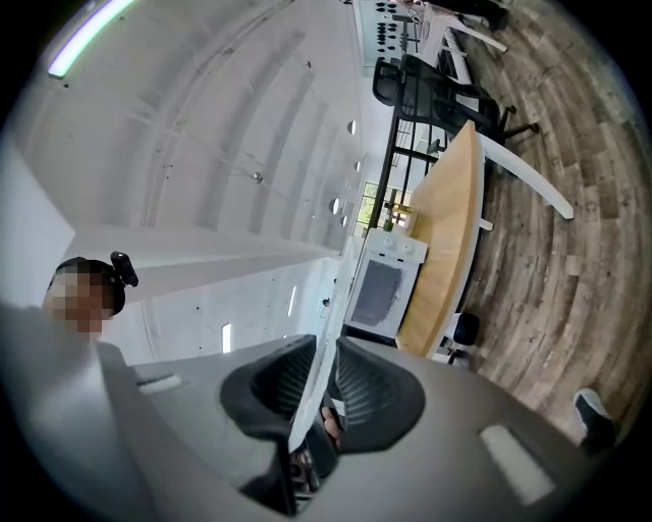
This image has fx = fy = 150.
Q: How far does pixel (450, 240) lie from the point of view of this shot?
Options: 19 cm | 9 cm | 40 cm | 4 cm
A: 40 cm
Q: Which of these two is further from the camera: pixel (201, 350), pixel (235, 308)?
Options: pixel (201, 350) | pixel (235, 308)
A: pixel (235, 308)
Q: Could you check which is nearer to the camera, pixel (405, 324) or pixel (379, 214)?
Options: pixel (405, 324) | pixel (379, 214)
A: pixel (405, 324)
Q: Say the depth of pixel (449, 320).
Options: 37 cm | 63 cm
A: 37 cm
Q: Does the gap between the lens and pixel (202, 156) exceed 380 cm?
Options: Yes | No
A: No
